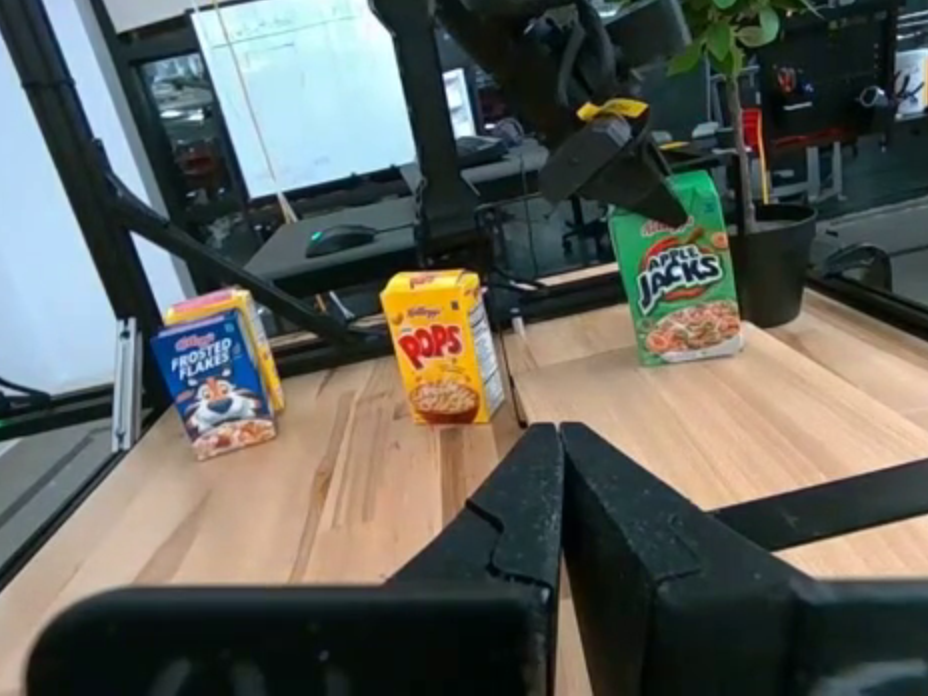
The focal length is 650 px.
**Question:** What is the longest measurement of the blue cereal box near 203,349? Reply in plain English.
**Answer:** Maybe 0.120 m.

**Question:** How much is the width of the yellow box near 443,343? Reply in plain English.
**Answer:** It's about 0.081 m across.

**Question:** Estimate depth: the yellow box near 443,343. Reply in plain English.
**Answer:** It's 0.538 m away.

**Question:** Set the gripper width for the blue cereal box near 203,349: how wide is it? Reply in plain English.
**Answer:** Approximately 0.078 m.

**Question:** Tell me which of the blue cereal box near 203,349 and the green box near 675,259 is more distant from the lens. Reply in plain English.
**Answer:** The blue cereal box.

